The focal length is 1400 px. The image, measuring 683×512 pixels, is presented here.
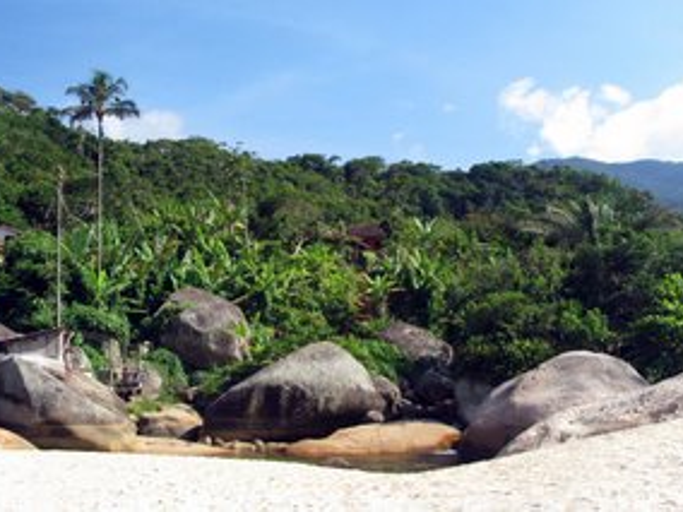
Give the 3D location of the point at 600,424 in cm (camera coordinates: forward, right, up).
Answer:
(1754, 327, -215)

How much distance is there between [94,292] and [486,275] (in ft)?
33.9

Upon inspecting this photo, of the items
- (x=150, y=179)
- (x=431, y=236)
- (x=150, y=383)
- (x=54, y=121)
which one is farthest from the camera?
(x=54, y=121)

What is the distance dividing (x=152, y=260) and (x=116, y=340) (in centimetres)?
549

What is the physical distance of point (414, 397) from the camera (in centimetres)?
3287

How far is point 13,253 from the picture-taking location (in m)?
40.6

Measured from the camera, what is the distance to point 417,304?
4288 centimetres

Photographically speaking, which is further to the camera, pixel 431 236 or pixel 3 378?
pixel 431 236

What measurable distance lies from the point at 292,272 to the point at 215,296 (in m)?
3.53

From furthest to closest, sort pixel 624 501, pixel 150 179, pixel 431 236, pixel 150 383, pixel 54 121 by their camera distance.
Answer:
pixel 54 121, pixel 150 179, pixel 431 236, pixel 150 383, pixel 624 501

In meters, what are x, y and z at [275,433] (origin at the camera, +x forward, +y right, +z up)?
(27.63, -1.19, -3.42)

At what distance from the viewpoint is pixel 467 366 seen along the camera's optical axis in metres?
30.5

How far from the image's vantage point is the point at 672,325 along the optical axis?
31406 millimetres

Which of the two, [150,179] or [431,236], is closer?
[431,236]

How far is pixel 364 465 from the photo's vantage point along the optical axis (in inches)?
857

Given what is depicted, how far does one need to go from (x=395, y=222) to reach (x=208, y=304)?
16.3 metres

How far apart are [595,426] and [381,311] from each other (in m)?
24.9

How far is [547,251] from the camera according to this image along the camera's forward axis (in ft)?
145

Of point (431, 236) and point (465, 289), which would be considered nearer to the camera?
point (465, 289)

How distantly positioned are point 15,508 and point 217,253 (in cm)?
3100

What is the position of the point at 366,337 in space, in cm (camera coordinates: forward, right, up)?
(3766, 73, -217)

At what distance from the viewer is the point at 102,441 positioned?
83.4 feet

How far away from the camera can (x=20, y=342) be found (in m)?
32.7
